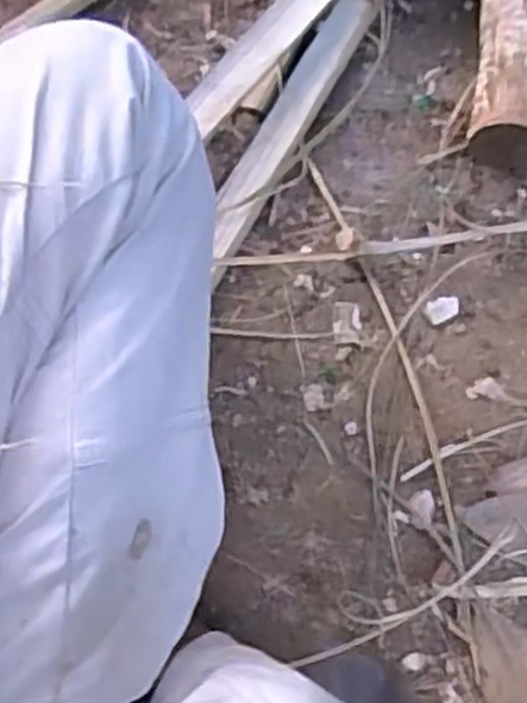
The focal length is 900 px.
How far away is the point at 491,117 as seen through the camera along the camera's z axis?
2.266 feet

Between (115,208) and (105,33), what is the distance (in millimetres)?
90

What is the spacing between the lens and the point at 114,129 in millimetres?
431

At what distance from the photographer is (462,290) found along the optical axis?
695 mm

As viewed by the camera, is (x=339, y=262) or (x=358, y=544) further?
(x=339, y=262)

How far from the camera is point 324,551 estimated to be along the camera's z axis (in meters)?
0.617

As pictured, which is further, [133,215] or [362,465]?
[362,465]

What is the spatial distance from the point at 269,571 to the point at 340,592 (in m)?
0.051

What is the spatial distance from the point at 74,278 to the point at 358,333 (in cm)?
29.2

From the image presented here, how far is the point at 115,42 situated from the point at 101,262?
11.0 cm

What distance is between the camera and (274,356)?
67.3 cm

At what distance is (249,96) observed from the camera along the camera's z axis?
728mm

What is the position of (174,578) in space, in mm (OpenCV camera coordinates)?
(-47, 121, 478)

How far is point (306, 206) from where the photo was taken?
72.2cm

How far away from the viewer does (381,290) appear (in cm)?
70.1

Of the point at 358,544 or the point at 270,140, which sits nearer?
the point at 358,544

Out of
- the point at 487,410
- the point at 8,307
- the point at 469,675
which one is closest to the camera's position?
the point at 8,307

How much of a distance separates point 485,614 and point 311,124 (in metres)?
0.398

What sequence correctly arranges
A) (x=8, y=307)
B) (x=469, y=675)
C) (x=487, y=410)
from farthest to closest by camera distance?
1. (x=487, y=410)
2. (x=469, y=675)
3. (x=8, y=307)

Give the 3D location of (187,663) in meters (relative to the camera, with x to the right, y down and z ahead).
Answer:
(-0.041, 0.169, 0.484)

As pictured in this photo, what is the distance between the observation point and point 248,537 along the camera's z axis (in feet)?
2.030

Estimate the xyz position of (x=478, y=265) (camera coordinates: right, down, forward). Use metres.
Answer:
(0.168, -0.066, 0.701)

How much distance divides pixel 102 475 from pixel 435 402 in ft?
0.993
